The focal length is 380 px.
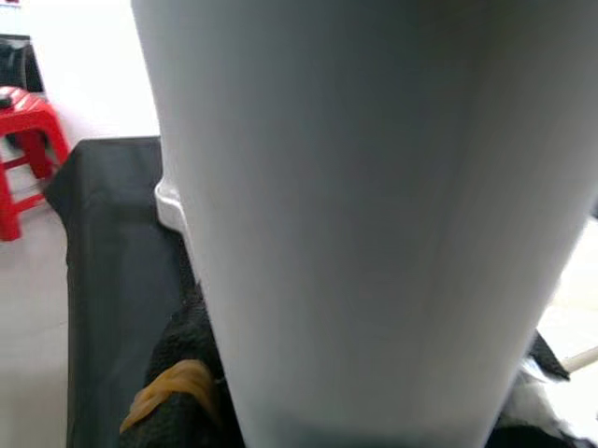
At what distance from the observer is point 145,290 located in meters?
0.31

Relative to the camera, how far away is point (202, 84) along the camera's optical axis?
43mm

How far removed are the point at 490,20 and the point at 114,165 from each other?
1.620 ft

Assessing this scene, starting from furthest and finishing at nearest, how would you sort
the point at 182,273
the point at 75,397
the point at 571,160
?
the point at 182,273
the point at 75,397
the point at 571,160

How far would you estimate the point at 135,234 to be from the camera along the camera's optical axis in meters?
0.36

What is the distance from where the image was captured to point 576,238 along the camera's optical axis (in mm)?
51

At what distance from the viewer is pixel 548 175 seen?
4.3cm

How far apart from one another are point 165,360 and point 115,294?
0.27m

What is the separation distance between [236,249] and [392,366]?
1.10 inches

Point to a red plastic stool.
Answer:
(38, 118)

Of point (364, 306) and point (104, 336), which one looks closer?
point (364, 306)

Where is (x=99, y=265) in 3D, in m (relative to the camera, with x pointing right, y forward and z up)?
(-0.170, 0.324, -0.038)

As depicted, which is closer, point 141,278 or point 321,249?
point 321,249

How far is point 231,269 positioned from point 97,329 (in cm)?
27.0

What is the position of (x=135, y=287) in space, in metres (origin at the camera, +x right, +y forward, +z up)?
(-0.134, 0.310, -0.055)

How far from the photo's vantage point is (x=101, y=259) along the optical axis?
33.0cm

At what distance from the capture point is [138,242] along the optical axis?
1.167 feet

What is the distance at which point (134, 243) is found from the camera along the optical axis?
13.91 inches
